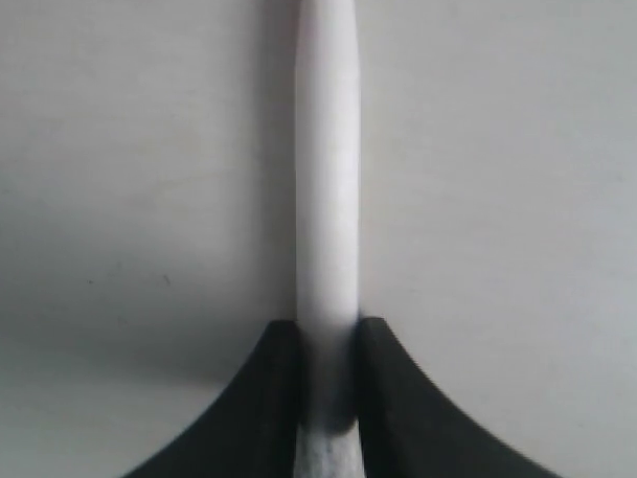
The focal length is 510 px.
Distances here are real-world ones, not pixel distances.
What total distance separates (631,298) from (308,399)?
0.080 metres

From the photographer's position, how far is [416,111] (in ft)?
0.371

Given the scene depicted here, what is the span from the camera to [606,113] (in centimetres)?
11.3

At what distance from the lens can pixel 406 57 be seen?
0.111 m

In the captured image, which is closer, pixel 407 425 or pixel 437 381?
pixel 407 425

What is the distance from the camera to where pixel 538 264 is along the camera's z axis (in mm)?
121

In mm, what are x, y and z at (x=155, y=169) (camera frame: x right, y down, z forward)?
(-37, -16, 116)

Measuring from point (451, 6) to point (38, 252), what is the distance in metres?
0.107

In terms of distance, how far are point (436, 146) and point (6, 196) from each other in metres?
0.097

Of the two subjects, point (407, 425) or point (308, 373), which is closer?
point (407, 425)

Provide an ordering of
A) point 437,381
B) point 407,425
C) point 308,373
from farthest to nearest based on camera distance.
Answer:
point 437,381, point 308,373, point 407,425

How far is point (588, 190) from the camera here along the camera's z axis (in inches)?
4.62

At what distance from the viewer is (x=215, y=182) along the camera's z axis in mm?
112

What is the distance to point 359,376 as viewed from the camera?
0.354 feet

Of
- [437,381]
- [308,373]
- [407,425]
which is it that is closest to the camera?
[407,425]

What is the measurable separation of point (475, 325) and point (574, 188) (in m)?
0.039

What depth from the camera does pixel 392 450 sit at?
2.85 inches

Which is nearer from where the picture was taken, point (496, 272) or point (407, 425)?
point (407, 425)

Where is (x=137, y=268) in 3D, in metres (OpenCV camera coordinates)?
(-0.042, 0.007, 0.121)

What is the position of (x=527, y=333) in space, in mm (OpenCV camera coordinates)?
(50, 23, 125)

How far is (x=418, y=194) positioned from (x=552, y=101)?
35mm

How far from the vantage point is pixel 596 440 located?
13.3 centimetres
